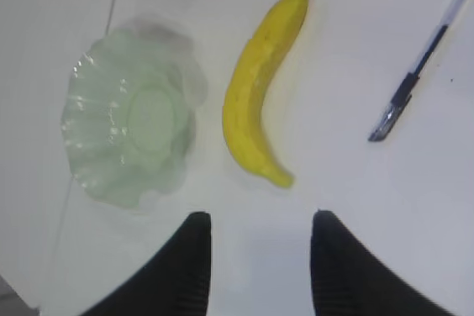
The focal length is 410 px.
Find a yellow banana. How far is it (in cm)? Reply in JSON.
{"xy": [256, 87], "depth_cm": 41.6}
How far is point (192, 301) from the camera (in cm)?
9.2
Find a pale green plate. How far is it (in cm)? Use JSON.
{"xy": [80, 113], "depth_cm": 56.6}
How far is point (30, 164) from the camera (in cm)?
72.2
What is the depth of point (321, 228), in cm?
10.8
